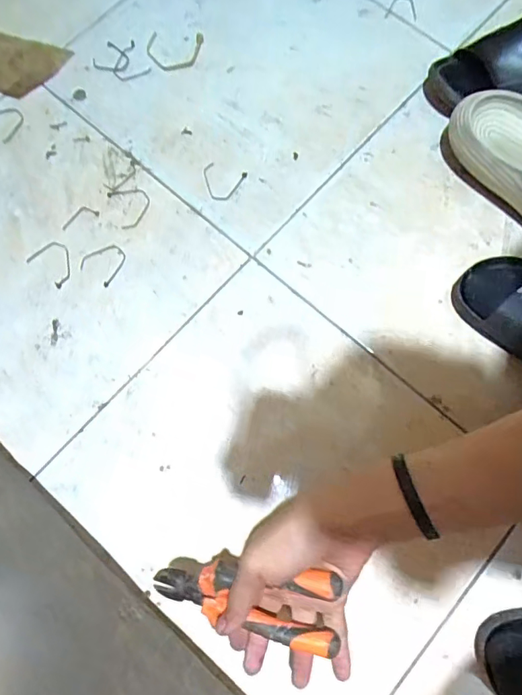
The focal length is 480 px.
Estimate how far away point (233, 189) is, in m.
0.590
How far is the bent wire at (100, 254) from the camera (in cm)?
56.7
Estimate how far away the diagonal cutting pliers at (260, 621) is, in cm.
38.1
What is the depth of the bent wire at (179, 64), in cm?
64.6
